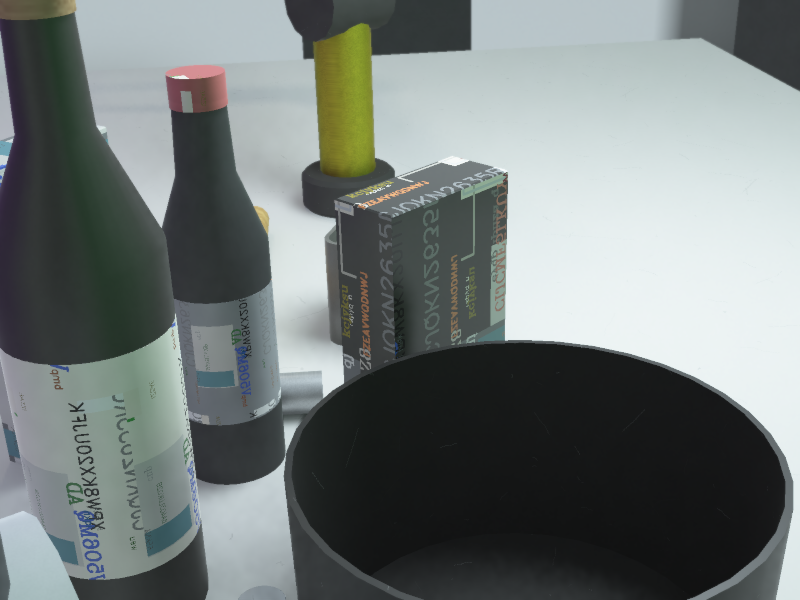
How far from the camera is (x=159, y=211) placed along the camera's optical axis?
3.382 ft

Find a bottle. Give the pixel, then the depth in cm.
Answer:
(221,290), 57.1 cm

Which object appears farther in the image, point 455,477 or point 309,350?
point 309,350

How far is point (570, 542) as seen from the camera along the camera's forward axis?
56.2 cm

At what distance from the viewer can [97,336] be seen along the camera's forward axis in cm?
44.0

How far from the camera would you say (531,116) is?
129.3cm

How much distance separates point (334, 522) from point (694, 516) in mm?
168

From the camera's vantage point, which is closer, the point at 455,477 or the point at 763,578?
the point at 763,578

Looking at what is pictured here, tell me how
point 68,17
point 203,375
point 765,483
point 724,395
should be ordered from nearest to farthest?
point 68,17, point 765,483, point 724,395, point 203,375

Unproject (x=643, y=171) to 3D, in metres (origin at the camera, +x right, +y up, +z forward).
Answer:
(0.247, 0.130, 1.103)

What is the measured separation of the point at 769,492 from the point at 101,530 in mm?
285

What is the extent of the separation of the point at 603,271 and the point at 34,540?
2.044ft

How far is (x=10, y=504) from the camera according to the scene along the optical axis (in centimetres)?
61.1

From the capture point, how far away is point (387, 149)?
3.903 ft

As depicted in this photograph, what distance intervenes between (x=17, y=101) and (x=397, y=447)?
235 mm

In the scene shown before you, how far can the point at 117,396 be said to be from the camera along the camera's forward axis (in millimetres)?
454

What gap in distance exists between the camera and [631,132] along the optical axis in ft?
4.02

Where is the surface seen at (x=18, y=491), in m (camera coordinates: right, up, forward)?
(-0.218, -0.110, 0.622)
